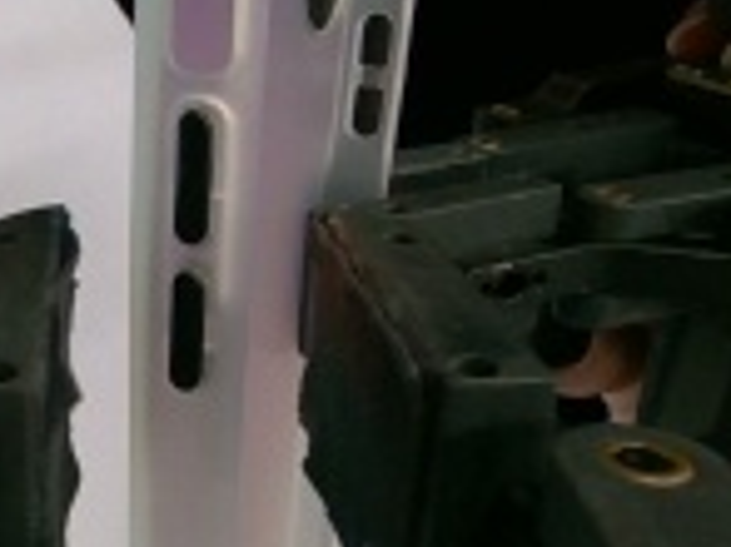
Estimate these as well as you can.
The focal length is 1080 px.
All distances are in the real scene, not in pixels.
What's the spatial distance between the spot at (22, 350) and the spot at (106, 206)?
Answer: 37.6 centimeters.
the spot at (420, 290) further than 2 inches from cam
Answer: Yes.
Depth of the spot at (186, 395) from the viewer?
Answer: 11.9 centimeters.
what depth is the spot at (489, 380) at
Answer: 8.2 centimeters.
